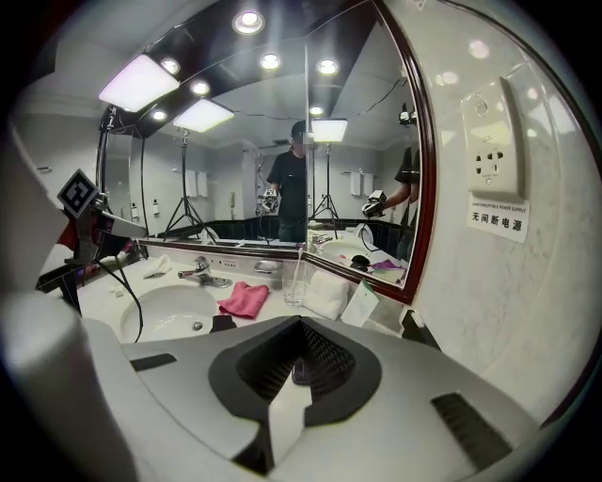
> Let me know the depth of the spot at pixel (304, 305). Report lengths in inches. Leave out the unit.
17.1
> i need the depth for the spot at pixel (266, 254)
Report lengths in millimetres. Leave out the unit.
567
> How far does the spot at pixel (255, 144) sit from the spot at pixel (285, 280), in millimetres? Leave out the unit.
2250
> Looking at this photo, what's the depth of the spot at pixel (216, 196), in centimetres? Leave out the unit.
196.9
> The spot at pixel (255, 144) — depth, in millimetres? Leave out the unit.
1878
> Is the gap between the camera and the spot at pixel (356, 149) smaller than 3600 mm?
Yes
